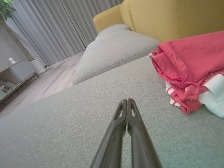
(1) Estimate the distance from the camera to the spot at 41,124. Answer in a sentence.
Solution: As far as I can tell, the spot at 41,124 is 11.2 inches from the camera.
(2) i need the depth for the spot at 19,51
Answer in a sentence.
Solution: The estimated depth of the spot at 19,51 from the camera is 121.1 inches.
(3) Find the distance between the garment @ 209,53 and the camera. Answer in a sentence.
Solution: The estimated depth of the garment @ 209,53 from the camera is 6.4 inches.
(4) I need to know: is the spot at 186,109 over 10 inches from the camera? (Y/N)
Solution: N
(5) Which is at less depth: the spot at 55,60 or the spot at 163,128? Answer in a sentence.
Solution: Looking at the spot at 55,60 and the spot at 163,128, the camera sits closer to the spot at 163,128.
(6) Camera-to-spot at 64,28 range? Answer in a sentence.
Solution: The spot at 64,28 has a depth from the camera of 136.2 inches.
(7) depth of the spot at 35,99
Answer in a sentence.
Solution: Looking through the camera, the spot at 35,99 is about 67.8 inches away.
